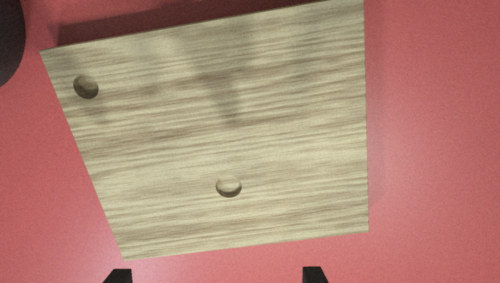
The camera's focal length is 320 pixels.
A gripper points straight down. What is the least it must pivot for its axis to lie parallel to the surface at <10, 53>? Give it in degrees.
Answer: 4
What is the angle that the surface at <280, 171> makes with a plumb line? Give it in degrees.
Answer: 90
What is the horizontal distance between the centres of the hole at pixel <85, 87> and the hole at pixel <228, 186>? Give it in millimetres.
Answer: 86
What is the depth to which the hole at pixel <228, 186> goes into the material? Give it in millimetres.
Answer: 4
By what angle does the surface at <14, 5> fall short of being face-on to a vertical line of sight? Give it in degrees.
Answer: 81
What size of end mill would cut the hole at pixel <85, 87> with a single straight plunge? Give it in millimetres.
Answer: 12
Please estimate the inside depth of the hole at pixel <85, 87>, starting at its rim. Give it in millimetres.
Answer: 5
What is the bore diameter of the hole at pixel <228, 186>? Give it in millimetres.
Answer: 14
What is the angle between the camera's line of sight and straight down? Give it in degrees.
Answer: 23
